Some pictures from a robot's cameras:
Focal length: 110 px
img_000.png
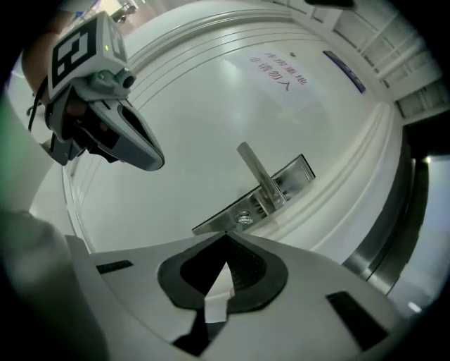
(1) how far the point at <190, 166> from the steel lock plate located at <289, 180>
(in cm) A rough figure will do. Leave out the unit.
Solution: 23
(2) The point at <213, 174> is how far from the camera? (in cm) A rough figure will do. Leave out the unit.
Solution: 24
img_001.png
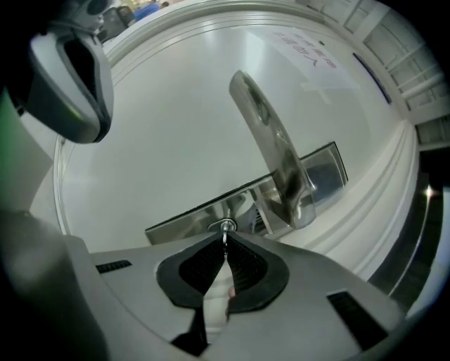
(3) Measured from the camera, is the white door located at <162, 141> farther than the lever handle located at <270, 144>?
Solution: Yes
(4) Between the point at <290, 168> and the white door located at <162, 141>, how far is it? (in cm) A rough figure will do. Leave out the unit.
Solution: 16
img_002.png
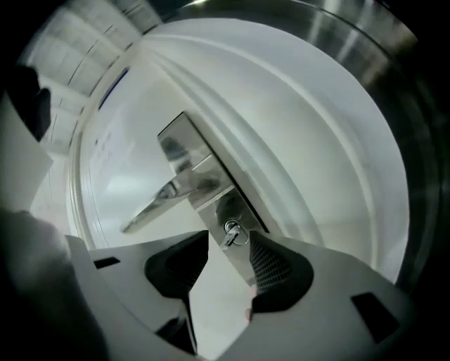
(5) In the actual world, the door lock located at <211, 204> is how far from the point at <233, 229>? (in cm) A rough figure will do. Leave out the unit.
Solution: 4
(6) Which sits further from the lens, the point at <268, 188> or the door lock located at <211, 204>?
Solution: door lock located at <211, 204>
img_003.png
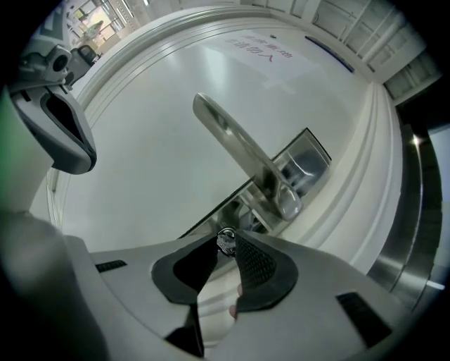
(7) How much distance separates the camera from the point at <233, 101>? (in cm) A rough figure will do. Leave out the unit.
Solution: 15
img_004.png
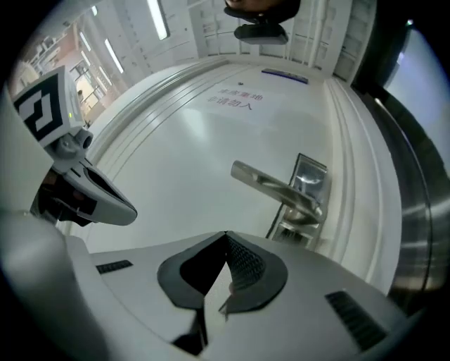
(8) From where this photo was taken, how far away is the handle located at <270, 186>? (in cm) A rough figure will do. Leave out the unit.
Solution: 11
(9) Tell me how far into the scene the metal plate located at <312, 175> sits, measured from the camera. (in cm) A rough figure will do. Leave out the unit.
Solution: 16
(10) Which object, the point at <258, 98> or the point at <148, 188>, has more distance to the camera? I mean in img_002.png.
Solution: point at <148, 188>
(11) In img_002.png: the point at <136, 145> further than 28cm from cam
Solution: No
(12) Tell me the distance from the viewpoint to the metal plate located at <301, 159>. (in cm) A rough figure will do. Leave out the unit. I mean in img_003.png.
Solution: 13
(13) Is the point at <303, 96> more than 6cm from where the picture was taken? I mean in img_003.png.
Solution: Yes
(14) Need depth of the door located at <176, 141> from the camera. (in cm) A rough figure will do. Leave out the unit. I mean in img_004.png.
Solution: 26
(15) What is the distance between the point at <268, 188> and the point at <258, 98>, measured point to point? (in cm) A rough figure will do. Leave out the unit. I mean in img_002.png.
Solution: 10
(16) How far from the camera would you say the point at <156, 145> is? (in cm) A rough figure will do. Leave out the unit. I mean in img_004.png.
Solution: 27
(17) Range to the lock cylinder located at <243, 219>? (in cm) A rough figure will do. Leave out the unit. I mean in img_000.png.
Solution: 22
